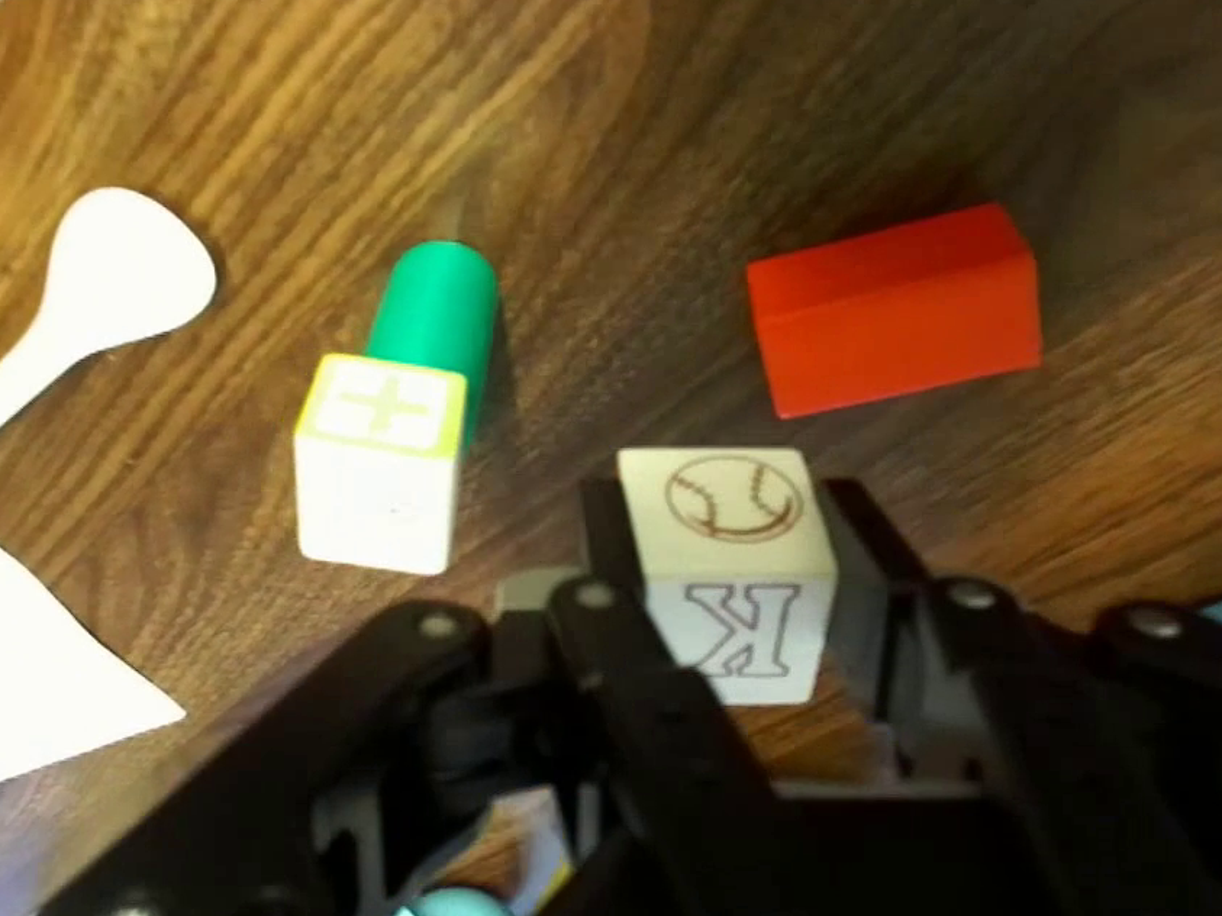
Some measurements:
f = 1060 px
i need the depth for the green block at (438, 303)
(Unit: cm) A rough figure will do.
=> 24 centimeters from the camera.
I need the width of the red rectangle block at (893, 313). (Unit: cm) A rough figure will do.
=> I'd say 4 centimeters.
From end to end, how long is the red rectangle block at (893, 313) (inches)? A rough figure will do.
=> About 2 inches.
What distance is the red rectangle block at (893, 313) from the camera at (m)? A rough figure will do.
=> It's 0.23 meters away.
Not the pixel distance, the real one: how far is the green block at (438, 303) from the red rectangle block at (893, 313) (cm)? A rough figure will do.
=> Roughly 10 centimeters in a straight line.
